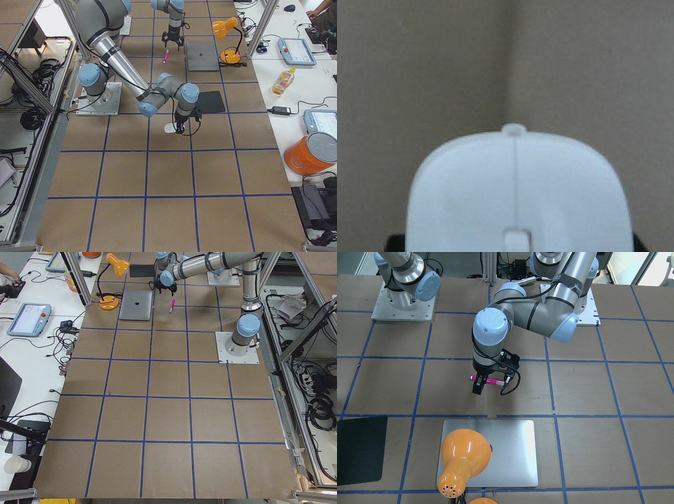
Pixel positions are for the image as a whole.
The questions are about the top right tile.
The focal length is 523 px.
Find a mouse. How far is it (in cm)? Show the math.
Pixel: (516, 242)
Edge pixels: (406, 232), (631, 232)
Size in pixels = 631 − 406 = 225 px
Actual size ≈ 5.4 cm
Distance = focal length × actual size ÷ size in pixels = 523 × 5.4 ÷ 225 = 12.6 cm
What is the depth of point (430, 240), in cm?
12.5
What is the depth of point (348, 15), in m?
0.162
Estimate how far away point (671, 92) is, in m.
0.171
